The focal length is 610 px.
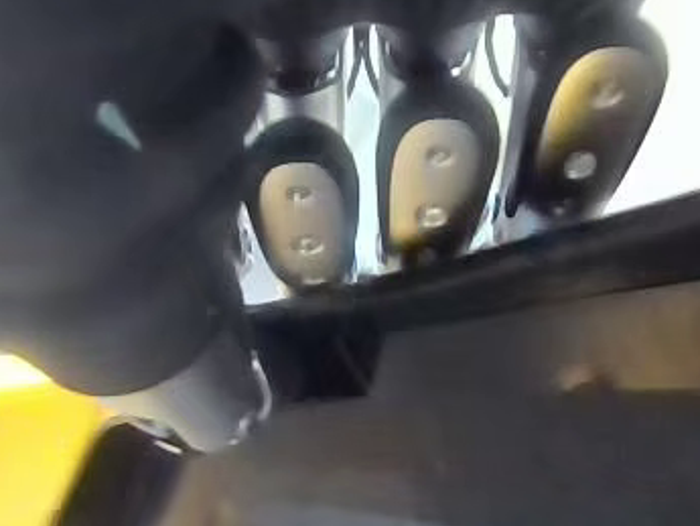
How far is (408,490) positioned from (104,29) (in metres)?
0.089

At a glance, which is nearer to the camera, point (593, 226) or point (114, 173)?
point (114, 173)

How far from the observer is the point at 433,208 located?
108 mm

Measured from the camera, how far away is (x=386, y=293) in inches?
4.40

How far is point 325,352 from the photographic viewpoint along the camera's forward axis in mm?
124

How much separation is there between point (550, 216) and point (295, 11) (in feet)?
0.182

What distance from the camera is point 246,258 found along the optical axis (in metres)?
0.108

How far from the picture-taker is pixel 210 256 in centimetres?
7.6

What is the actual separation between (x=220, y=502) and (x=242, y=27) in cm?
11.8

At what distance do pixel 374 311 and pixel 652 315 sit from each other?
0.167ft

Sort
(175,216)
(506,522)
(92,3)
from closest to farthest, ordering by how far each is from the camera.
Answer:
(92,3) → (175,216) → (506,522)

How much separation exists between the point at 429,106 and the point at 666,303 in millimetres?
46

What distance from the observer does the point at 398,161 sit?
0.337ft

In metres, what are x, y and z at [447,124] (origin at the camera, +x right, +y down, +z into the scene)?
(0.016, -0.022, 0.100)

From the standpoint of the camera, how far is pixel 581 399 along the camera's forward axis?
0.276 feet

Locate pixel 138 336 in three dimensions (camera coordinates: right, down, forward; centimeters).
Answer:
(-2.7, 0.9, 7.9)

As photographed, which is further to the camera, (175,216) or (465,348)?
(465,348)

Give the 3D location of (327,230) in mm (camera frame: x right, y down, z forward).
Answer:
(-4, -5, 105)

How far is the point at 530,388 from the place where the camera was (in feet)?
0.300

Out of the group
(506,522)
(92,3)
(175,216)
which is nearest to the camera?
(92,3)

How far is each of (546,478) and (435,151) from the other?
5.4 cm

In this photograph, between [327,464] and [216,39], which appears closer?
[216,39]

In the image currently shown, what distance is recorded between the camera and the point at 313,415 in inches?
5.16
